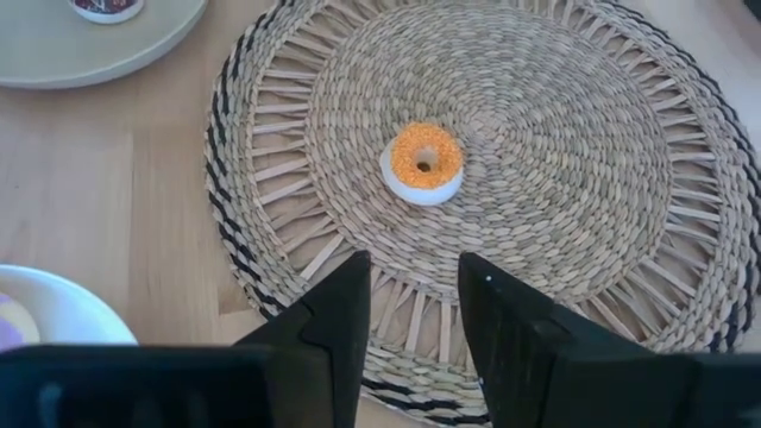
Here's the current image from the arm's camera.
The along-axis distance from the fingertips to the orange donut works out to 5 inches.
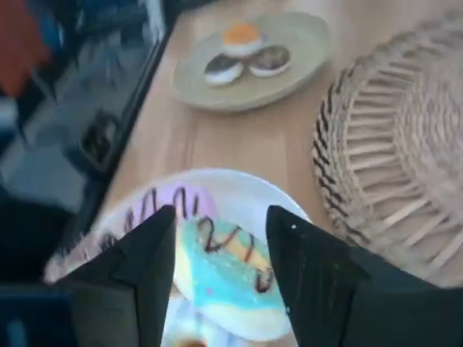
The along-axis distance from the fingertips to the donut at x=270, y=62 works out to 11 inches.
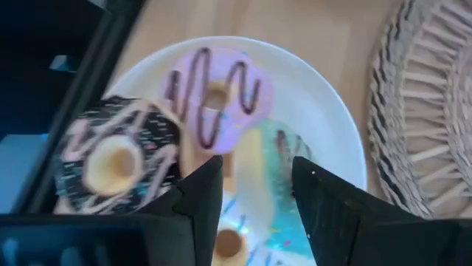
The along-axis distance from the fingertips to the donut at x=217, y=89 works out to 3 inches.
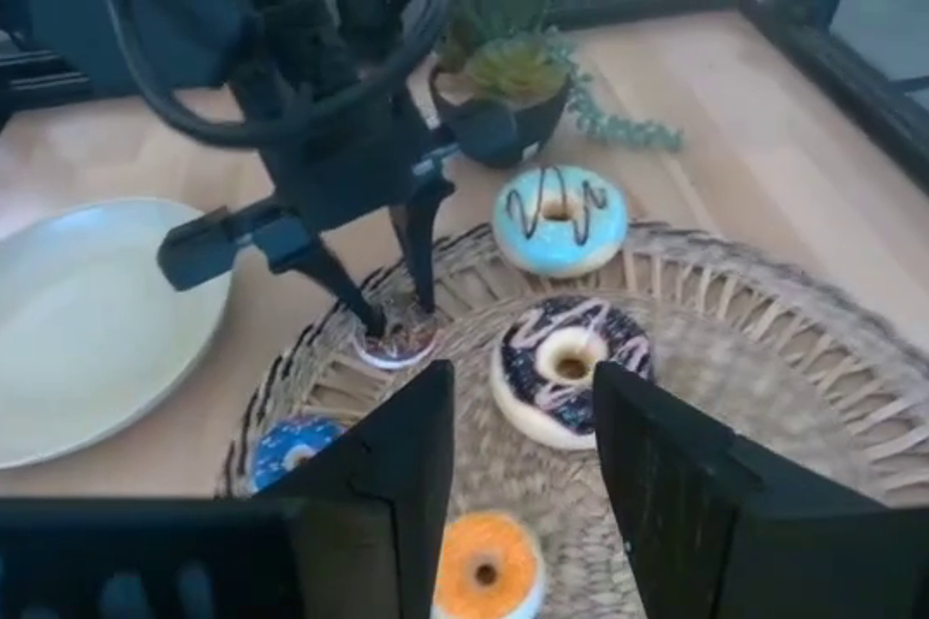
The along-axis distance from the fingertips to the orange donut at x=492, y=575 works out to 3 inches.
